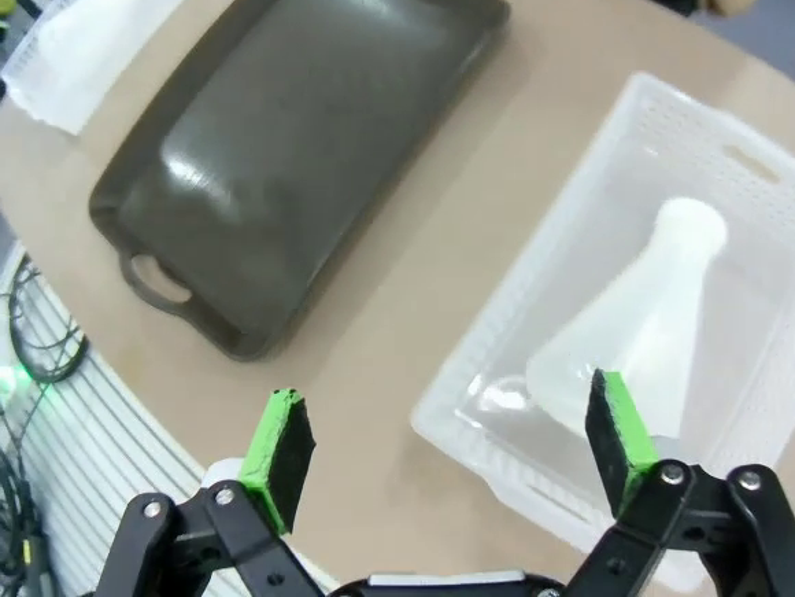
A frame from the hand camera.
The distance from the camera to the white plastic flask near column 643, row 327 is 285 mm.
